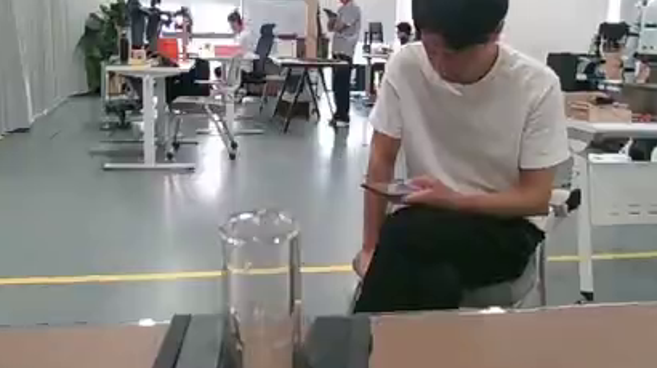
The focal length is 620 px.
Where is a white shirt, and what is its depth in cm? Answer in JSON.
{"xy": [470, 135], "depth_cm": 145.8}
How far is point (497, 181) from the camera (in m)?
1.47
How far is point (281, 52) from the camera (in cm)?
663.3
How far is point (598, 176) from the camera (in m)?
2.41
